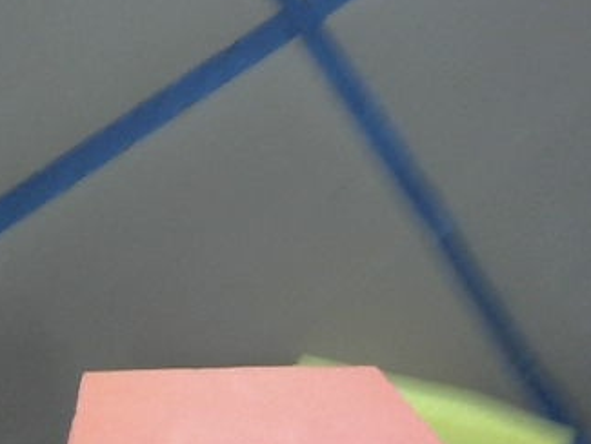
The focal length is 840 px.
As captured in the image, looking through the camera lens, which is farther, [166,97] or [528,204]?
[528,204]

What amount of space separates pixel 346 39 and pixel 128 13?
0.254ft

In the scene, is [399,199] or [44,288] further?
[399,199]

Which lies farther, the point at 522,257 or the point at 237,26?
the point at 522,257

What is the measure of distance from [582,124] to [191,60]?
0.14 meters

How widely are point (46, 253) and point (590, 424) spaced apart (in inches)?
7.81

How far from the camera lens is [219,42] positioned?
291 mm

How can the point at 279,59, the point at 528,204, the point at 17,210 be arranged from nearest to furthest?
the point at 17,210 < the point at 279,59 < the point at 528,204

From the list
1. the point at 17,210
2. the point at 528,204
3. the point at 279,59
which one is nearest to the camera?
the point at 17,210

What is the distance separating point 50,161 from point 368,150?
11.1 centimetres

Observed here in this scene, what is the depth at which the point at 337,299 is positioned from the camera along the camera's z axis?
300 mm

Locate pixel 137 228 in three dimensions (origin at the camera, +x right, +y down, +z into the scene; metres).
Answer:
(-0.054, 0.002, 0.285)

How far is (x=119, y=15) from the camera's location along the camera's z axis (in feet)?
0.93

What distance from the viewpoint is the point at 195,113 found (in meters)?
0.29

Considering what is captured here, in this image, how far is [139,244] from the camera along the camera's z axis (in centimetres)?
28.6

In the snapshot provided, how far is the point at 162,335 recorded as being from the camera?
0.941 feet

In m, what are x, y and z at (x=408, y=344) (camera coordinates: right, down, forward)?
(0.038, 0.042, 0.302)

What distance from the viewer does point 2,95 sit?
276mm

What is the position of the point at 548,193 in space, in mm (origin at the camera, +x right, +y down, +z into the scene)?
(91, -11, 319)

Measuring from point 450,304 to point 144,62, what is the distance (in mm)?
136

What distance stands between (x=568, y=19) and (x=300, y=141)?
107mm

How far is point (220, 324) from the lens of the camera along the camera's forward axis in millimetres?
291

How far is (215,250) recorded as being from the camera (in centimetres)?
29.2
